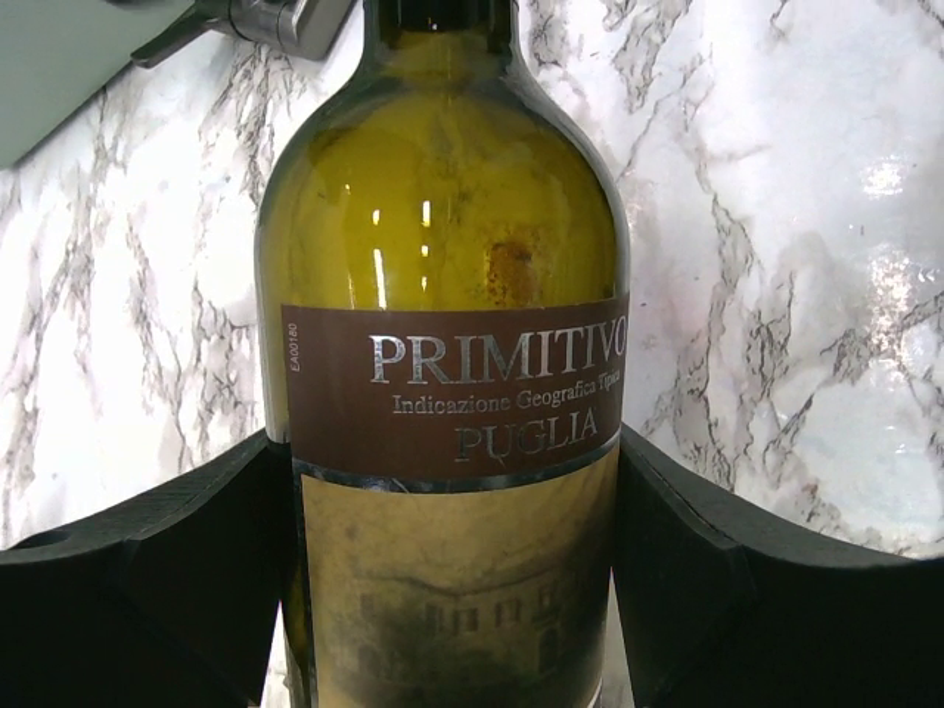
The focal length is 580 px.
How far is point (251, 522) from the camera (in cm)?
11.0
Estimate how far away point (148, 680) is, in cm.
7.7
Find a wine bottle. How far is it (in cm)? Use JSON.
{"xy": [444, 236], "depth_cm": 8.6}
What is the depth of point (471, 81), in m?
0.096
